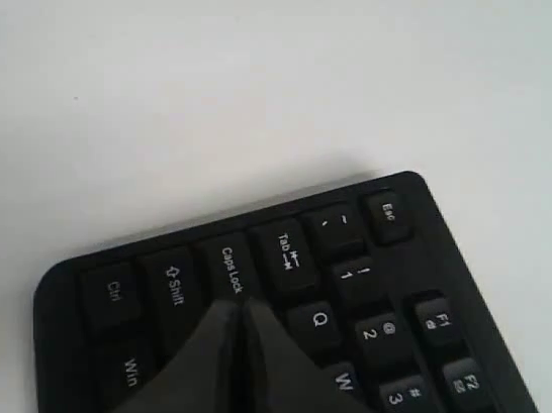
The left/right gap between the gripper fingers and the keyboard seen at x=385, y=334 measures 4.6 centimetres right.
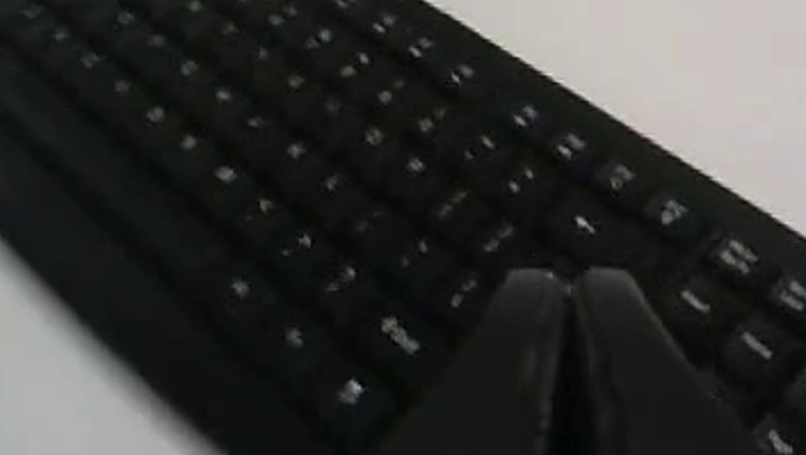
The left/right gap between the gripper fingers and the keys seen at x=234, y=76 measures 10.1 centimetres left.
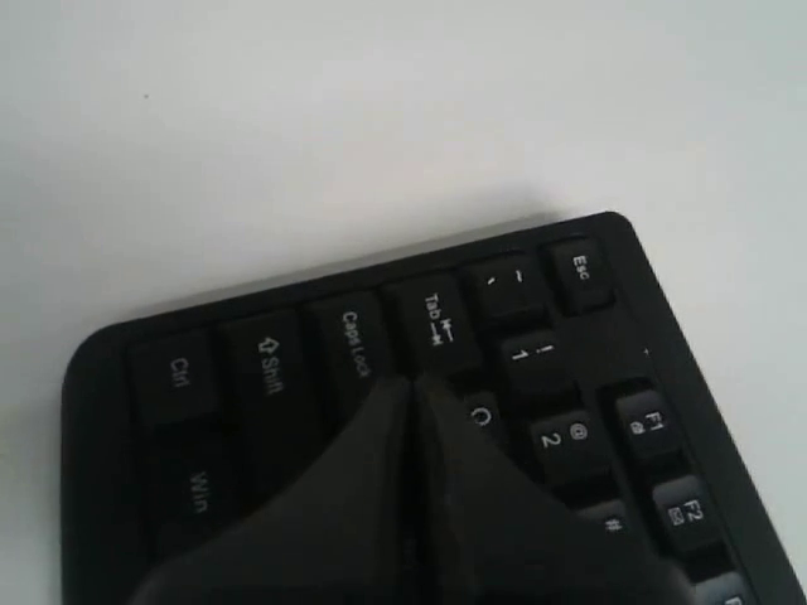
The left/right gap between the gripper fingers and the keyboard seen at x=266, y=366 measures 3.1 centimetres left.
